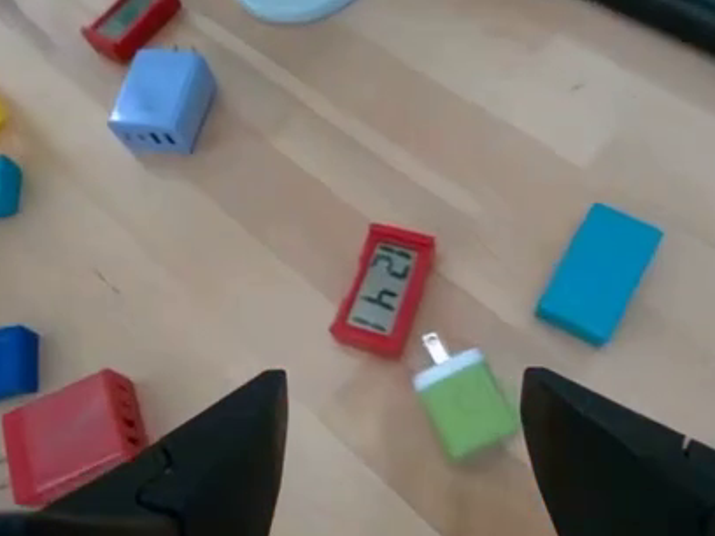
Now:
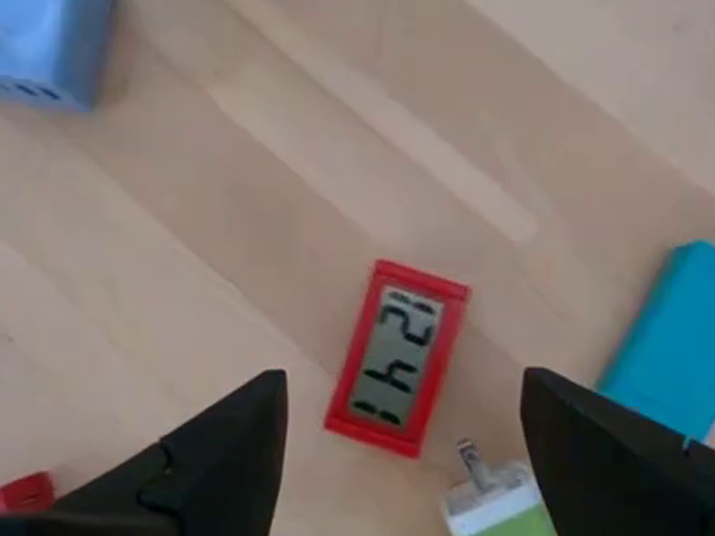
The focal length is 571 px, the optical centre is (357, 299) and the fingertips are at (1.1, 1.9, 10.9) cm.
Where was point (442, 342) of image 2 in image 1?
[416, 276]
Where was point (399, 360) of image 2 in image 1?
[386, 289]
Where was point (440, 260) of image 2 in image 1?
[418, 231]
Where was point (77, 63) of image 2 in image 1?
[189, 123]
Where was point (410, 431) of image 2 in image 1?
[393, 336]
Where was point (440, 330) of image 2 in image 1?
[415, 268]
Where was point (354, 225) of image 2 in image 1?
[358, 212]
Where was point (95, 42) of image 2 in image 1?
[200, 114]
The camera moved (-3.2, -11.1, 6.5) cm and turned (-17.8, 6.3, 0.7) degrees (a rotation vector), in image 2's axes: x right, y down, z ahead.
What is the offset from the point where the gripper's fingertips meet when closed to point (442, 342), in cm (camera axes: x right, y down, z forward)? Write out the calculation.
In image 1: (416, 276)
Lens distortion: small
With the camera's turn undone = (416, 276) rotated by (17.8, -6.3, -0.7) degrees = (353, 90)
Disparity in y = 90 - 342 = -252 px
Pixels from centre = 90 - 299 = -209 px
Depth = (focal length · move down - pixels from centre · move ahead) / disparity = (571 · (-11.1) - (-209) · 6.5) / (-252) = (-6338.1 - (-1358.5)) / (-252) = -4979.6 / (-252) = 19.8 cm
Right of the camera = (x - centre x) · depth / focal length = (442 - 357) · 19.8 / 571 = 2.9 cm
Down from the camera = (y - centre y) · depth / focal length = (342 - 299) · 19.8 / 571 = 1.5 cm
From the fingertips = (right, down, depth) - fingertips = (2.9, 1.5, 19.8) - (1.1, 1.9, 10.9) = (1.8, -0.4, 8.9) cm
Between the fingers? no
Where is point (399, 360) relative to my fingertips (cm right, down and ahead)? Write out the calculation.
In image 1: (386, 289)
Lens distortion: small
With the camera's turn undone = (386, 289) rotated by (17.8, -6.3, -0.7) degrees = (321, 104)
Disparity in y = 104 - 360 = -256 px
Pixels from centre = 104 - 299 = -195 px
Depth = (focal length · move down - pixels from centre · move ahead) / disparity = (571 · (-11.1) - (-195) · 6.5) / (-256) = (-6338.1 - (-1267.5)) / (-256) = -5070.6 / (-256) = 19.8 cm
Right of the camera = (x - centre x) · depth / focal length = (399 - 357) · 19.8 / 571 = 1.5 cm
Down from the camera = (y - centre y) · depth / focal length = (360 - 299) · 19.8 / 571 = 2.1 cm
From the fingertips = (right, down, depth) - fingertips = (1.5, 2.1, 19.8) - (1.1, 1.9, 10.9) = (0.4, 0.2, 8.9) cm
Between the fingers? no
